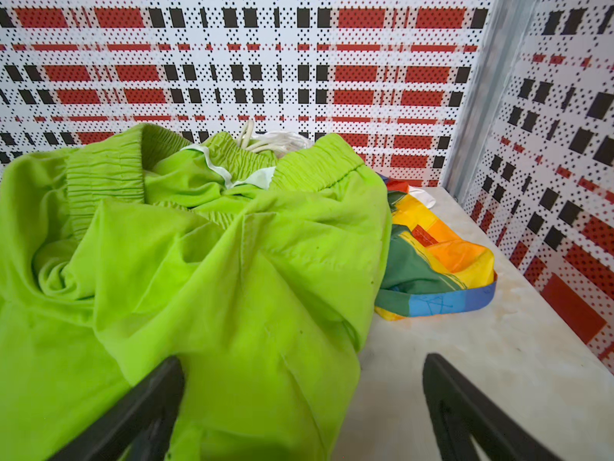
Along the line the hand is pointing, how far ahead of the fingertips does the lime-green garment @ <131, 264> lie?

3.9 centimeters

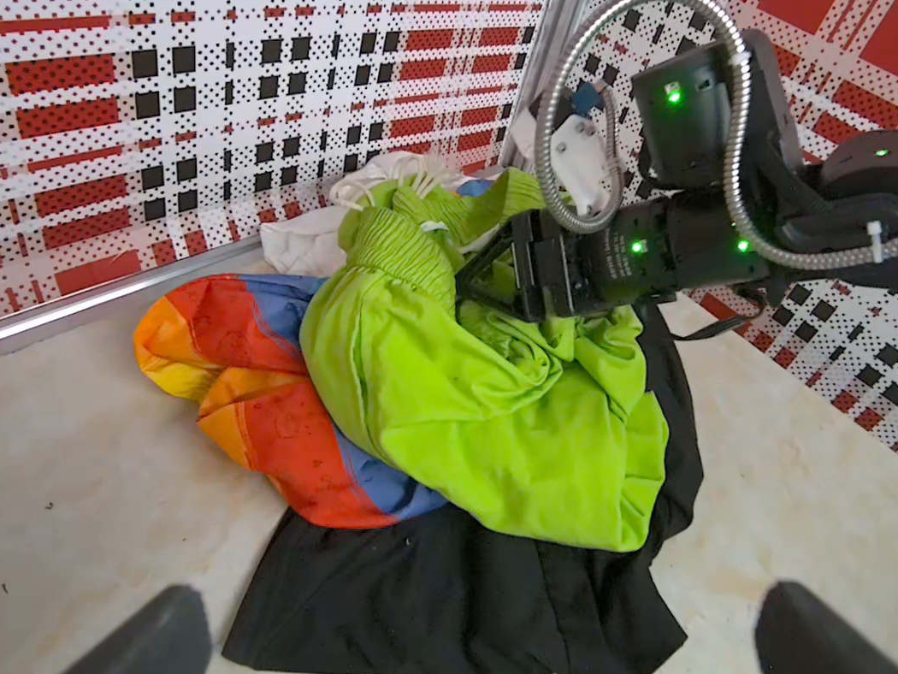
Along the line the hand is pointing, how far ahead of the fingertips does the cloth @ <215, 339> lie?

29.3 centimeters

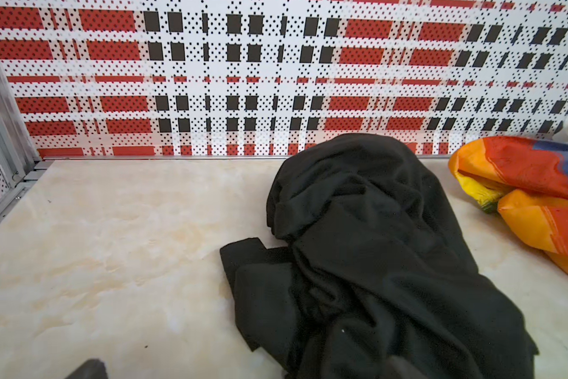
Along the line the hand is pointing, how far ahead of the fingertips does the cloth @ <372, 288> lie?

6.2 centimeters

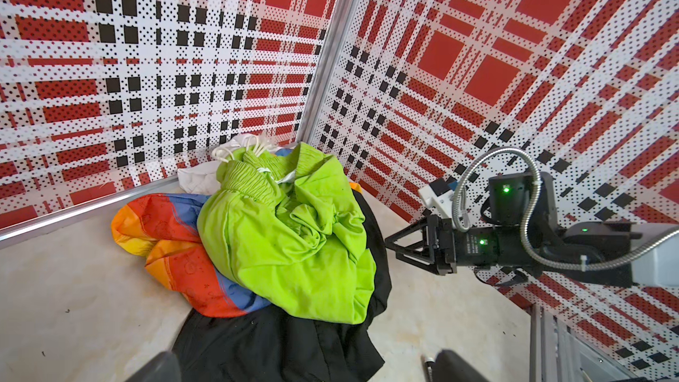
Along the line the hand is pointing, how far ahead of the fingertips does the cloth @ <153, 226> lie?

27.3 centimeters

